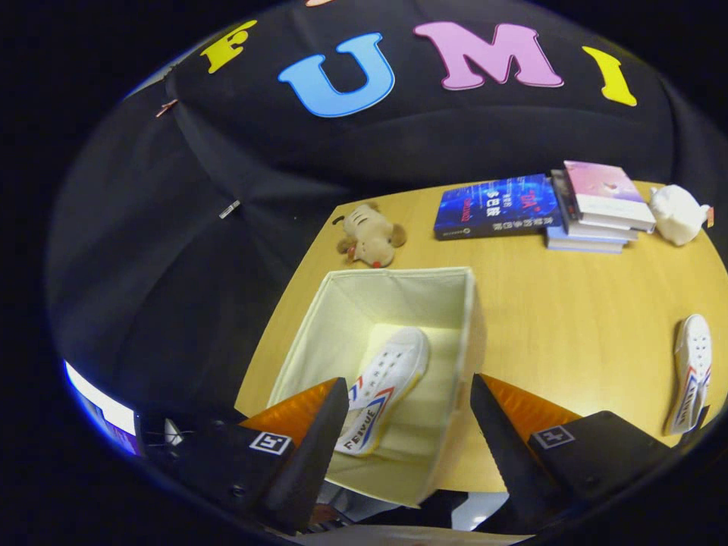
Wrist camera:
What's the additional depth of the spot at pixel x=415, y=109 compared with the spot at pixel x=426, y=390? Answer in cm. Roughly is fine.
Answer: 22
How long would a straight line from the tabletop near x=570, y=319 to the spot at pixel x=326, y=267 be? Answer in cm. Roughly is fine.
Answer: 59
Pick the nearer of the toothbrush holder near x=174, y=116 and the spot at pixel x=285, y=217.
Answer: no toothbrush holder in this image
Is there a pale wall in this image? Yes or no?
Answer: no
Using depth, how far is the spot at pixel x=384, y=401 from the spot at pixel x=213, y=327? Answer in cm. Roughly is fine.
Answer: 73
